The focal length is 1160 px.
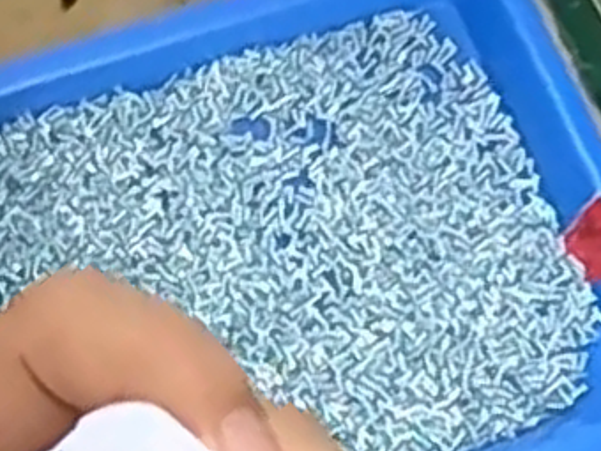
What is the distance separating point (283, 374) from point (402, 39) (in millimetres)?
126

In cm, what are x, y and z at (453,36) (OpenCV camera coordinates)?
(5.2, -6.6, 41.9)

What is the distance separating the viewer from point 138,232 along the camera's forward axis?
372 mm

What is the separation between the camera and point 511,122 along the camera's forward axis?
1.357ft

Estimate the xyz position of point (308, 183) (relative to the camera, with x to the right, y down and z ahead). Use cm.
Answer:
(0.2, -1.4, 39.4)

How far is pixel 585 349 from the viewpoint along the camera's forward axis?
1.307 feet

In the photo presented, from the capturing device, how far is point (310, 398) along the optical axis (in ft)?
1.21

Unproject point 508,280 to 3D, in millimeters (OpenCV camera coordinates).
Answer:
(65, 17, 398)

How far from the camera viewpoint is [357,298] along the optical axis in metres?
0.39

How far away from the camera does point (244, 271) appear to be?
380mm

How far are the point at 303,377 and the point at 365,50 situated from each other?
117 millimetres

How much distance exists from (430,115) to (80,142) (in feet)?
0.39

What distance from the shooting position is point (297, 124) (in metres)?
0.40

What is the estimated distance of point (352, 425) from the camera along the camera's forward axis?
368 millimetres

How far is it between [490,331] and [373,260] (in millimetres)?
43

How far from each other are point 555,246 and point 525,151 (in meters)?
0.03

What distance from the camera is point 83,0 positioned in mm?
402

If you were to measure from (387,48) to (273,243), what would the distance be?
82 millimetres
